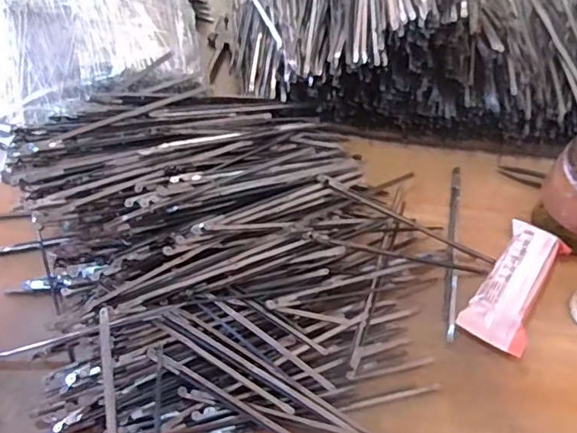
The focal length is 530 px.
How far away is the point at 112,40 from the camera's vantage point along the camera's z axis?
1.676 ft

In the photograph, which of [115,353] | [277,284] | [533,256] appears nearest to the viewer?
[115,353]

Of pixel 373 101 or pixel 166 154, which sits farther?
pixel 373 101

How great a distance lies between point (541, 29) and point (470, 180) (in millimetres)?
191

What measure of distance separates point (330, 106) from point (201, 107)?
0.451 feet

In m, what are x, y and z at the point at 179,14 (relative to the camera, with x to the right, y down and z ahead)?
(-0.119, -0.216, 0.573)

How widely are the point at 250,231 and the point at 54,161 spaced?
0.16 metres

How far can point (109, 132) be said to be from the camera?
42.4 cm

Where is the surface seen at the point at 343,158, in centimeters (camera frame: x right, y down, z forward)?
(4.6, -5.0, 47.9)

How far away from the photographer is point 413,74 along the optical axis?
0.52 metres

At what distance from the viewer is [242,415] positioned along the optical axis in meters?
0.38

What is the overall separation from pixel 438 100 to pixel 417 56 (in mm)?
48

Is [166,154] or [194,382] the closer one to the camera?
[194,382]

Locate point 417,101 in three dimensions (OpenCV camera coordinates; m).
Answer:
(0.121, -0.109, 0.532)

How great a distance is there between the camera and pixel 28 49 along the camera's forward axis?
492 millimetres

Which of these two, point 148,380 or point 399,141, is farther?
point 399,141

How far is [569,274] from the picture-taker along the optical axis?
497 millimetres

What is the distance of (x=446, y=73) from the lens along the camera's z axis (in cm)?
52.3

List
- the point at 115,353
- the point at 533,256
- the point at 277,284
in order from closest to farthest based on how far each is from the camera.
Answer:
the point at 115,353 < the point at 277,284 < the point at 533,256

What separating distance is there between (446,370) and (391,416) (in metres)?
0.06

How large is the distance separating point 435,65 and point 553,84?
13.1cm

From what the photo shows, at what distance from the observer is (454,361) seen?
1.429 feet

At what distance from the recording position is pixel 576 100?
558mm
